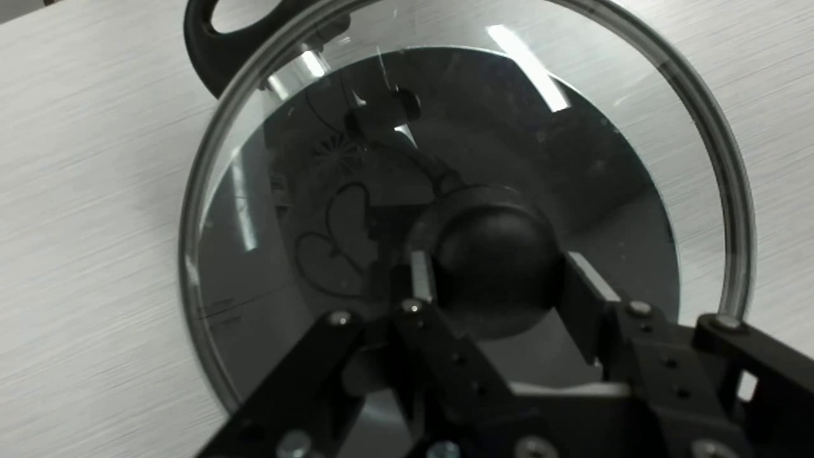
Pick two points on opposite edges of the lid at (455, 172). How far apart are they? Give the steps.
True size ≈ 24.4 cm
Endpoints: (182, 222), (725, 123)
Apparent size = √((725 - 182)² + (222 - 123)²) = 552 px
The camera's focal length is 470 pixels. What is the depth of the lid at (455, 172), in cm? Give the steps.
Depth = focal length · true size / apparent size = 470 · 24.4 / 552 = 20.8 cm
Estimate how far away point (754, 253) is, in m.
0.211
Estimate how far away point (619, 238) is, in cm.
21.3
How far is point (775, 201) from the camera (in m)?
0.351
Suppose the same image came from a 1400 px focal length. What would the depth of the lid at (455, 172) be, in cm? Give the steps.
Depth = focal length · true size / apparent size = 1400 · 24.4 / 552 = 61.9 cm
